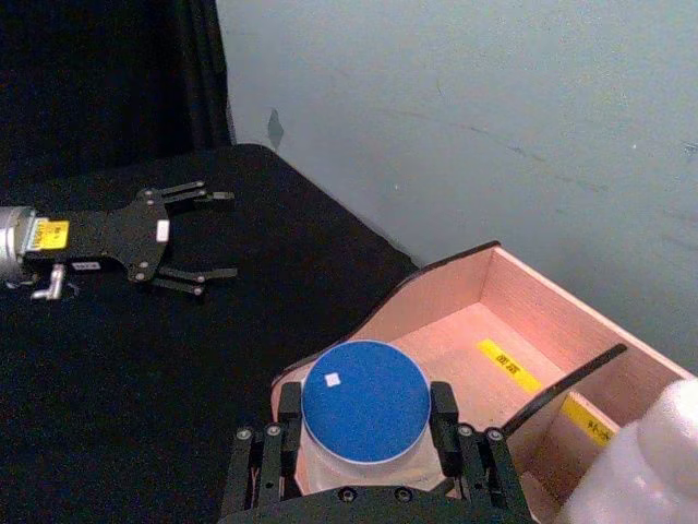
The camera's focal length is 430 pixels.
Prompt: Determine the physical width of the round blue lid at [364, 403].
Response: 4.6cm

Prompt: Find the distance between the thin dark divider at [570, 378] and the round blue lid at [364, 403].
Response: 13.8cm

